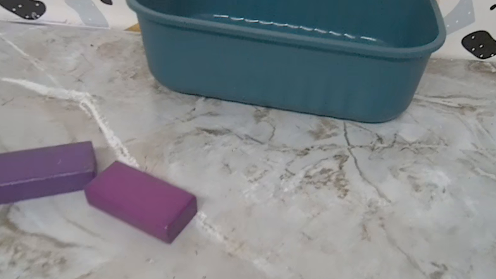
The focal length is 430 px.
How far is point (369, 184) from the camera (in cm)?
29.5
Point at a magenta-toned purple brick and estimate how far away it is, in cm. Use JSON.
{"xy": [129, 193], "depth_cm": 25.1}
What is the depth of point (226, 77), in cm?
32.5
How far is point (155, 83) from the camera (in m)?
0.362
